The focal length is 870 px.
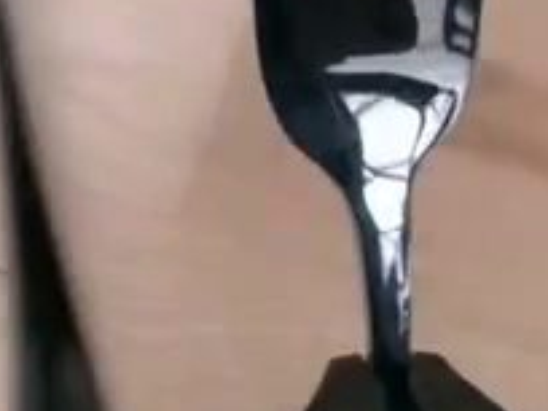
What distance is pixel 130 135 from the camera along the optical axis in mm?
152

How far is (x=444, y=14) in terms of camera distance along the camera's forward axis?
10.1cm

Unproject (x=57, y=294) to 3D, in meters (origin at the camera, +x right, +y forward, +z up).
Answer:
(-0.038, 0.154, -0.016)

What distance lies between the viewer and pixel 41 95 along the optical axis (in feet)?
0.495

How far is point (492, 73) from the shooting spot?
156 millimetres

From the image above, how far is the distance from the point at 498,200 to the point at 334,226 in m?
0.030

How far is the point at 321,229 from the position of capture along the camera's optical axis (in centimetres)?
15.6

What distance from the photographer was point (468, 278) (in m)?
0.159

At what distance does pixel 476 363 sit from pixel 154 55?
81 millimetres

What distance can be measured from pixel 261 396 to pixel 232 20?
67 mm

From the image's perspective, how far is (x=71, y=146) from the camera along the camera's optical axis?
0.152m

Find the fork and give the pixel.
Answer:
(355, 20)

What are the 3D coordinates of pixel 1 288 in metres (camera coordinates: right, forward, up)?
(-0.047, 0.153, -0.015)

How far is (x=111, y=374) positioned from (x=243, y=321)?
1.00 inches

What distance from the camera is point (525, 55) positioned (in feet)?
0.510
